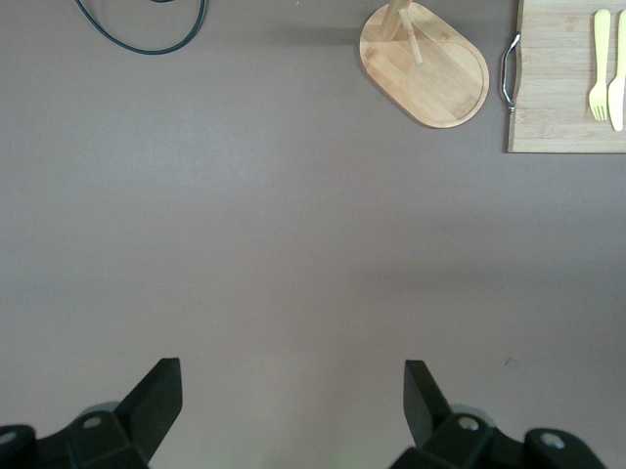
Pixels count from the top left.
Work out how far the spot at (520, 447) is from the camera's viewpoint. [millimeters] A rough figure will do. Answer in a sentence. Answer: The camera is 102 mm from the spot at (520, 447).
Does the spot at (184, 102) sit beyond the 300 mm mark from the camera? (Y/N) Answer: Y
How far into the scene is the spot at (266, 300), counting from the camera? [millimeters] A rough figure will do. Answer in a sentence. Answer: It's 646 mm away.
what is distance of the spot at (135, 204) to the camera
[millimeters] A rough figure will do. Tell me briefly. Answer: Close to 626 mm.
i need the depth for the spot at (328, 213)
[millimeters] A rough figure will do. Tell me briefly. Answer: Roughly 624 mm from the viewpoint.
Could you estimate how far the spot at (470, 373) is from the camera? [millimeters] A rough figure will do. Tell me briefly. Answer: Looks like 661 mm.
